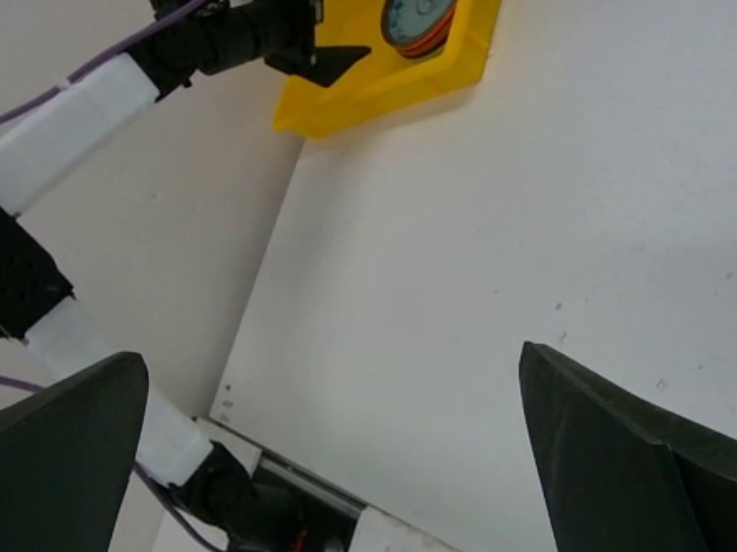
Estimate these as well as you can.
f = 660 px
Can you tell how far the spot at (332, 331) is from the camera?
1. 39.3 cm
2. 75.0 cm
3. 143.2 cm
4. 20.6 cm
2.
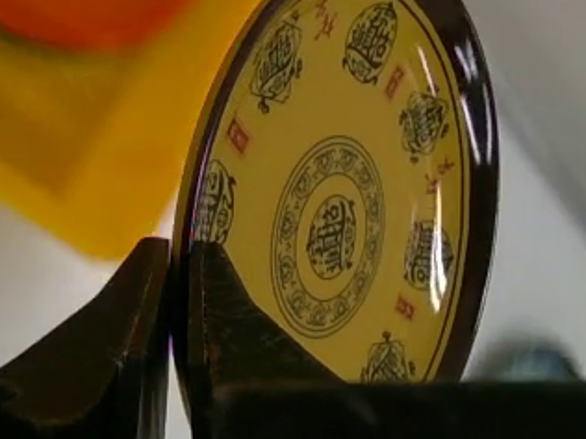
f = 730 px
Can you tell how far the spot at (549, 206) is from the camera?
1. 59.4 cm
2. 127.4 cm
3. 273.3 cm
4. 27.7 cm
1.
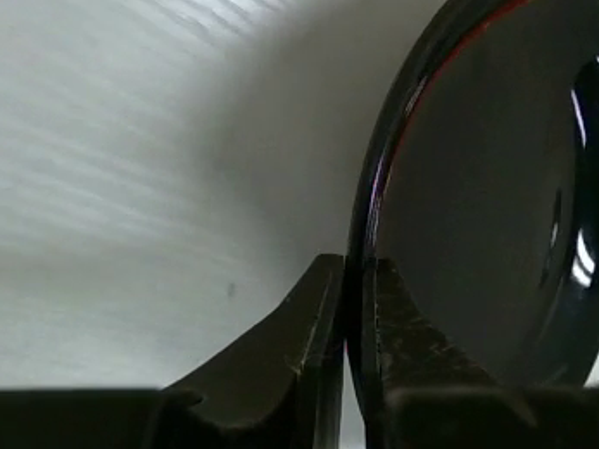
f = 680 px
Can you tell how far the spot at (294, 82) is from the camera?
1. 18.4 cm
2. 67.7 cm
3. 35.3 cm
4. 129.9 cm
1.
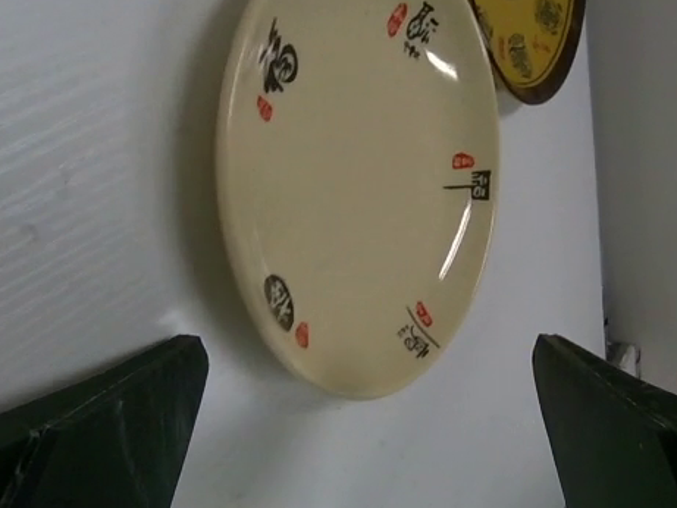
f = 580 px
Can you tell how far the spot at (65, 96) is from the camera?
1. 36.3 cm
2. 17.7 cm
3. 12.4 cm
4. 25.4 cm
3.
